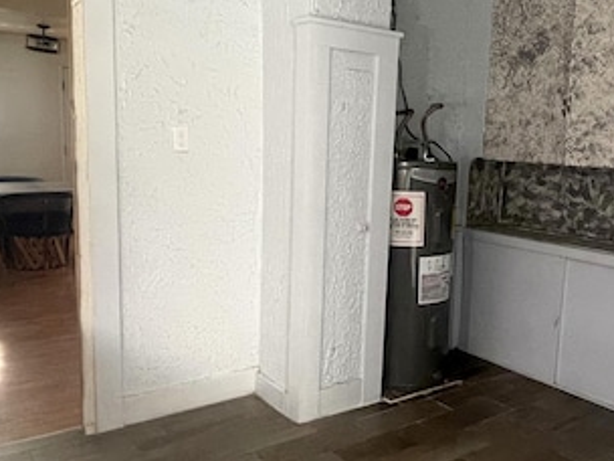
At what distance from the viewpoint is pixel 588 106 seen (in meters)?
2.90

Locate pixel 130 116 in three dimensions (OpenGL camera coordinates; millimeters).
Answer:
(-729, 488, -2786)

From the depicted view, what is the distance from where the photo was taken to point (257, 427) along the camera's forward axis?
9.33ft

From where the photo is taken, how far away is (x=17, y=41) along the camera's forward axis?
325 inches

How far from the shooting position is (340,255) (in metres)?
2.87

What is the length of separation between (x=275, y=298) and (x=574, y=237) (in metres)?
1.72

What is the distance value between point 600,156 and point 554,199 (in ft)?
2.19

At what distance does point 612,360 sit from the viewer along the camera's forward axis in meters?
2.86

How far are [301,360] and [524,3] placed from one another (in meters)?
2.44

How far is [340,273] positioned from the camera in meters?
2.88

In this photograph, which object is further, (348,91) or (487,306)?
(487,306)

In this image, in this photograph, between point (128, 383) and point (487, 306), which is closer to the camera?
point (128, 383)

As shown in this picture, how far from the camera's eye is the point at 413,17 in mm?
3571

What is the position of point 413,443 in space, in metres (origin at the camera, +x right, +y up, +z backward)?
(0.48, -0.94, -2.63)

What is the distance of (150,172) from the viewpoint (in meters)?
2.86

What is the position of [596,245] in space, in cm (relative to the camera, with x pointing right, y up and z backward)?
(156, -8, -304)

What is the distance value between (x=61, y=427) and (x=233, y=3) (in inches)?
81.8

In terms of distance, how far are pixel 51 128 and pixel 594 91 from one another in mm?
7358

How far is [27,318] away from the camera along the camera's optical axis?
470 cm

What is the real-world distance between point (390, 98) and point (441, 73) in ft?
3.30
